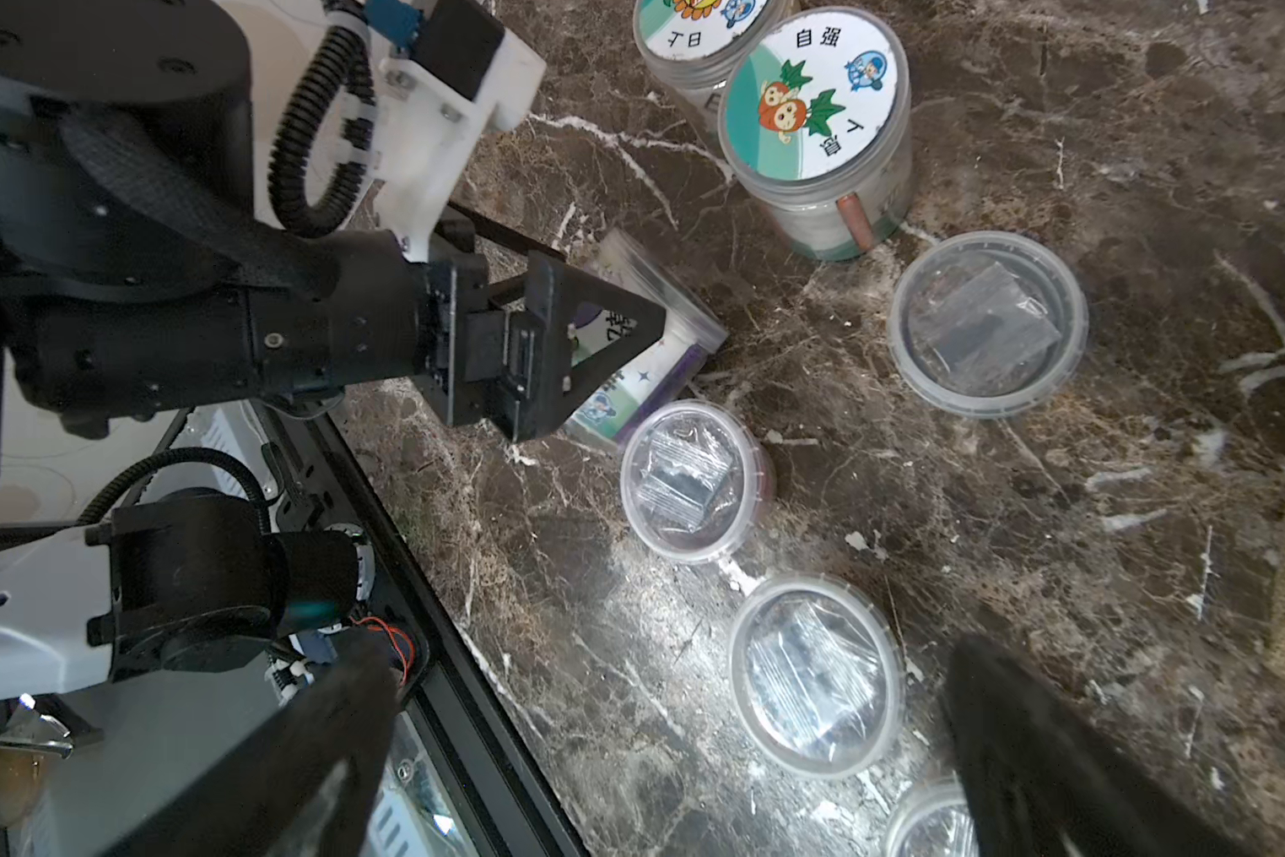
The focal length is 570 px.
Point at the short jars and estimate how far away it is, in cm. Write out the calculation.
Location: (818, 678)
Edges: (731, 682), (902, 670)
Size in the image = sqrt((902 - 731)^2 + (682 - 670)^2) = 171 px
Real size: about 6.7 cm
Distance from the camera = focal length * real size / size in the image = 570 * 6.7 / 171 = 22.3 cm
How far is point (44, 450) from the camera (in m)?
0.53
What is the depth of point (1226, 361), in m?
0.23
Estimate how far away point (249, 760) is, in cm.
6.8
